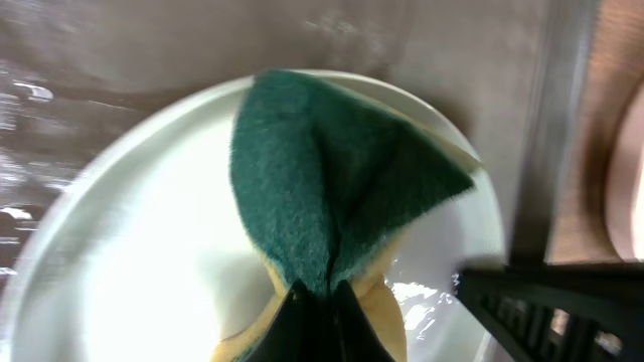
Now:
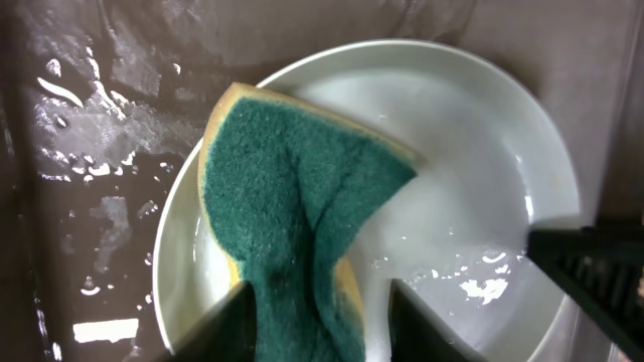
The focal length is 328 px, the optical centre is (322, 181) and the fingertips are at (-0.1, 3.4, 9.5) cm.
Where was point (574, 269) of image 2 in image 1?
[496, 310]
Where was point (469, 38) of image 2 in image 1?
[399, 74]
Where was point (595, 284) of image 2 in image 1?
[515, 324]
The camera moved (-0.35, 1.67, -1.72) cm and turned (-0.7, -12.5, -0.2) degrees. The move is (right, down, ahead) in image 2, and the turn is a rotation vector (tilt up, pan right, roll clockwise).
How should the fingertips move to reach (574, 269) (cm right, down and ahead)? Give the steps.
In image 1: (496, 310)
Lens distortion: small
With the camera's turn undone = (496, 310) rotated by (0.7, 12.5, 0.2) degrees = (600, 326)
Parallax in y = 326 − 269 = 57 px
Pixels from centre = 326 − 181 = 145 px
Depth = (focal length × move down − pixels from centre × move ahead) ÷ parallax = (328 × 1.67 − 145 × (-1.72)) ÷ 57 = (547.76 − (-249.4)) ÷ 57 = 797.16 ÷ 57 = 14.0 cm
Right of the camera ≈ 10.9 cm
Down from the camera ≈ 3.8 cm
From the fingertips = (right, down, depth) − fingertips = (10.9, 3.8, 14.0) − (-0.1, 3.4, 9.5) = (11.0, 0.4, 4.5) cm
Between the fingers? no
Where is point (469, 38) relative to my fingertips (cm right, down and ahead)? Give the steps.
In image 1: (399, 74)
Lens distortion: small
With the camera's turn undone = (399, 74) rotated by (0.7, 12.5, 0.2) degrees = (481, 61)
Parallax in y = 61 − 38 = 23 px
Pixels from centre = 61 − 181 = -120 px
Depth = (focal length × move down − pixels from centre × move ahead) ÷ parallax = (328 × 1.67 − (-120) × (-1.72)) ÷ 23 = (547.76 − 206.4) ÷ 23 = 341.36 ÷ 23 = 14.8 cm
Right of the camera = (x − centre x) × depth ÷ focal length = (469 − 322) × 14.8 ÷ 328 = 6.6 cm
Down from the camera = (y − centre y) × depth ÷ focal length = (38 − 181) × 14.8 ÷ 328 = -6.5 cm
From the fingertips = (right, down, depth) − fingertips = (6.6, -6.5, 14.8) − (-0.1, 3.4, 9.5) = (6.7, -9.9, 5.3) cm
Between the fingers? no
